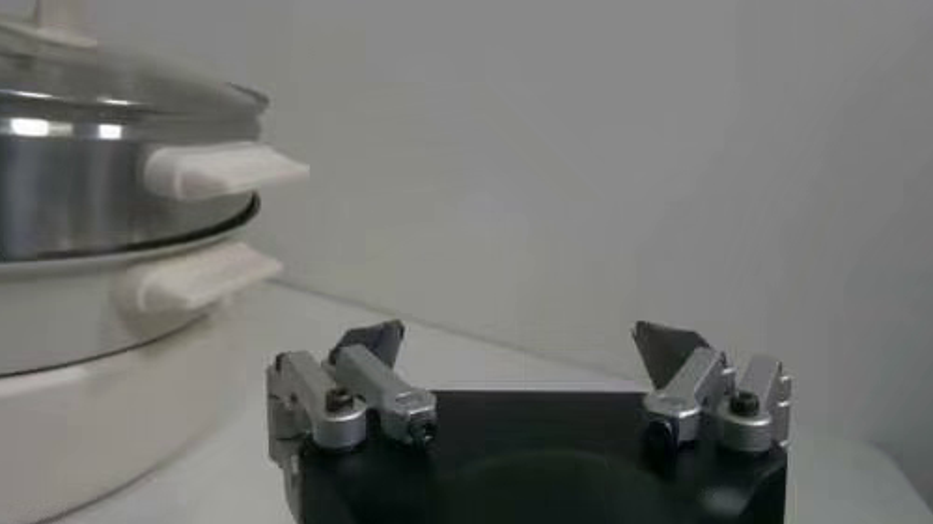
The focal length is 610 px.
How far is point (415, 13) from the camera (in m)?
0.60
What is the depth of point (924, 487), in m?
0.56
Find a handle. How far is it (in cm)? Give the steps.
Location: (183, 282)
Opposite edges: (114, 301), (275, 260)
Size in pixels = √((275 - 114)² + (301 - 260)²) = 166 px
Actual size ≈ 8.9 cm
Depth = focal length · actual size / size in pixels = 610 · 8.9 / 166 = 32.7 cm
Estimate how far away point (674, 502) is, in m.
0.12
